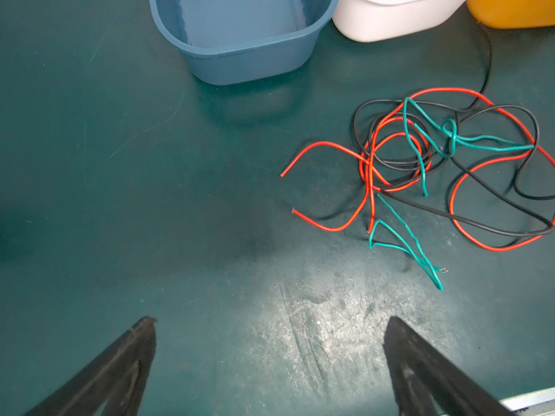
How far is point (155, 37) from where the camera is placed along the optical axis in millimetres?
254

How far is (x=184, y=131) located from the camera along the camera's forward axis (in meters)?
0.245

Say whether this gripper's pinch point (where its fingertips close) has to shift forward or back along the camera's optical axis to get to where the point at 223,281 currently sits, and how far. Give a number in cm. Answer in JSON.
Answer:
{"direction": "forward", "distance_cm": 13.6}

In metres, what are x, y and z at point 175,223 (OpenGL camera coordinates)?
(-0.105, -0.015, -0.235)

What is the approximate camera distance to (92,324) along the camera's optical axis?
0.221 meters

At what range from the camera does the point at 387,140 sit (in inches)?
10.07

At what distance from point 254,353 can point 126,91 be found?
289 millimetres

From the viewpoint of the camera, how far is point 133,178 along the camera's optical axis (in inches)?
9.34

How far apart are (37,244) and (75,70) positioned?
0.180 meters

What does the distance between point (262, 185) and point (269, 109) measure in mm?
80

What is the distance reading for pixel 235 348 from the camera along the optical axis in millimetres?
226

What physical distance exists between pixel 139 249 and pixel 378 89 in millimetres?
301

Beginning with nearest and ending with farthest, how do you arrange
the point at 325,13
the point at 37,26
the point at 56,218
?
the point at 325,13, the point at 56,218, the point at 37,26

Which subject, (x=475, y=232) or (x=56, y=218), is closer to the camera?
(x=56, y=218)

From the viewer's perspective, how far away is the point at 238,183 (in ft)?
0.796

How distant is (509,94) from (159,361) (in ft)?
1.494

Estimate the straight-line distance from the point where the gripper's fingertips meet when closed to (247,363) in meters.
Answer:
0.160

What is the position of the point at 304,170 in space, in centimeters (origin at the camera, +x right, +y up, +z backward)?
(2.8, 3.8, -24.8)

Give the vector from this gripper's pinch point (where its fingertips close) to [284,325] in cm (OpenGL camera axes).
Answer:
(1.2, -5.8, -13.6)

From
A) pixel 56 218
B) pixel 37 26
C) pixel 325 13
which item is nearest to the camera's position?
pixel 325 13

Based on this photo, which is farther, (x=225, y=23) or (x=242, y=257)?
(x=225, y=23)

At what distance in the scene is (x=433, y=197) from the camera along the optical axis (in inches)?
9.93

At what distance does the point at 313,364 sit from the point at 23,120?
1.259ft

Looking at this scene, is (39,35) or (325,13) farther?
(39,35)

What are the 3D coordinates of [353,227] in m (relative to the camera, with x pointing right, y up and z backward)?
(0.077, -0.019, -0.244)

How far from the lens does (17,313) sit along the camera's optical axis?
21.8 cm

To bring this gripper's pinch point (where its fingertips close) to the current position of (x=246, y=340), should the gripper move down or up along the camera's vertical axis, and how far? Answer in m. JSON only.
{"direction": "down", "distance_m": 0.071}
